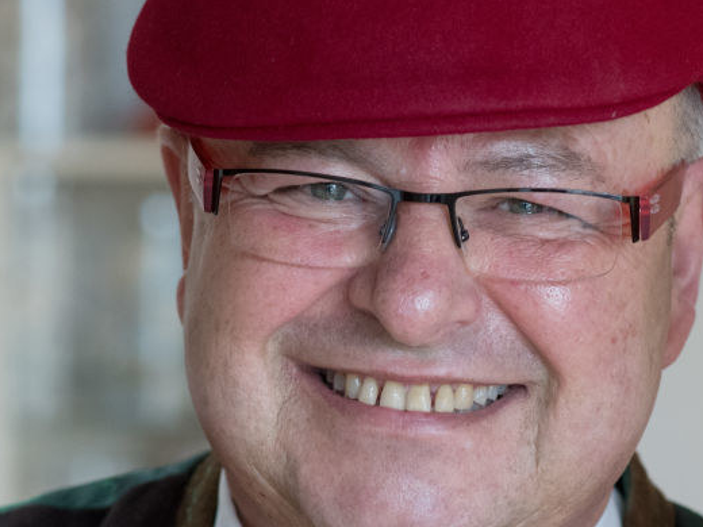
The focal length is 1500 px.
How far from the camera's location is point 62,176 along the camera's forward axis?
8.67 ft

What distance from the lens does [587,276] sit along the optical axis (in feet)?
3.81

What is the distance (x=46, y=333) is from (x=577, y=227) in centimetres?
167

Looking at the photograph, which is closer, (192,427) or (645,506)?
(645,506)

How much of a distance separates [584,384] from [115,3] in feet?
6.13

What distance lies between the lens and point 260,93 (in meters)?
1.12

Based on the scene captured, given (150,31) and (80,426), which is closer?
(150,31)

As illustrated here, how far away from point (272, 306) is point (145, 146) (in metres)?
1.43

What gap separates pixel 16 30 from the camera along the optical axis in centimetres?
258

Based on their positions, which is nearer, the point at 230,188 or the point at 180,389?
the point at 230,188

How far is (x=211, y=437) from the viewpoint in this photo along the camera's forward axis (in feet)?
4.00

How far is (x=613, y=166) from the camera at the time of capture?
1168mm

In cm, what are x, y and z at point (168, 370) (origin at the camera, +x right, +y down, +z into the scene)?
(-33, 19, 273)

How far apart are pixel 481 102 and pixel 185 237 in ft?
1.35

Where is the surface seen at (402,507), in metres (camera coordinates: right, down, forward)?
(0.04, 0.18, 1.14)

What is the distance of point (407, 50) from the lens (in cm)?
107

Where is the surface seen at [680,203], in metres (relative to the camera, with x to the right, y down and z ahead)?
(0.28, -0.05, 1.28)

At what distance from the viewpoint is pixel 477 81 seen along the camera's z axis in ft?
3.48

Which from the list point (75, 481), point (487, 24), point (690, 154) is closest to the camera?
point (487, 24)

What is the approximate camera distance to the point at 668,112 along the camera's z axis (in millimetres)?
1212

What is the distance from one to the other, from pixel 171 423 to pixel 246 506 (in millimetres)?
1452

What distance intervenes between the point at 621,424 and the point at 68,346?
5.53ft

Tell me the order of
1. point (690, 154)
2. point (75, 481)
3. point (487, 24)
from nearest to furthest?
1. point (487, 24)
2. point (690, 154)
3. point (75, 481)
